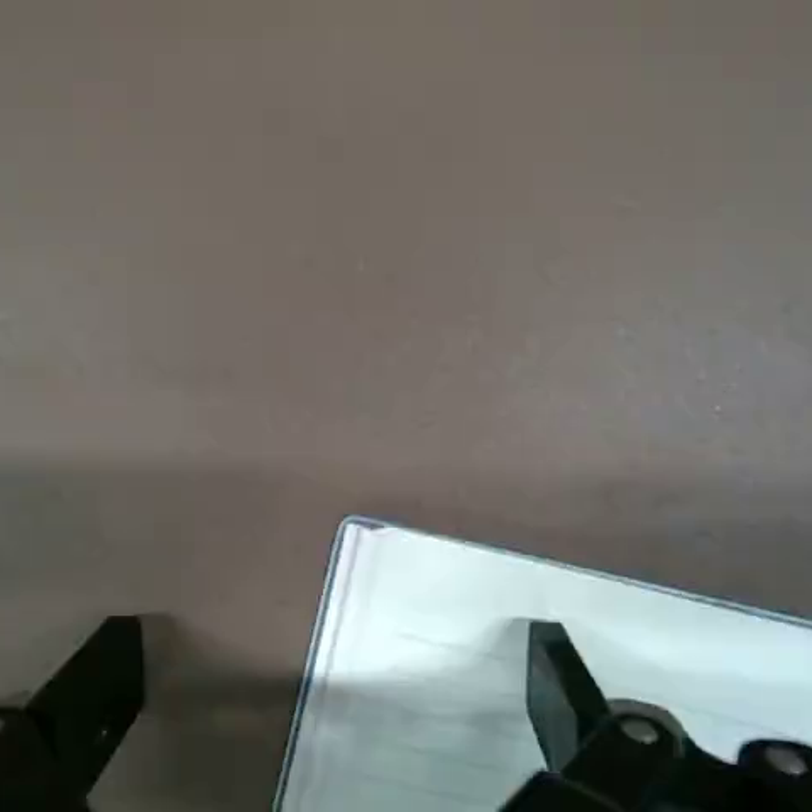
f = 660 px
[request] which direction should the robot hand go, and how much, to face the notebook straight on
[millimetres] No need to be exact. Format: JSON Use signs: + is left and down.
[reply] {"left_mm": -17, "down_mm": 14}
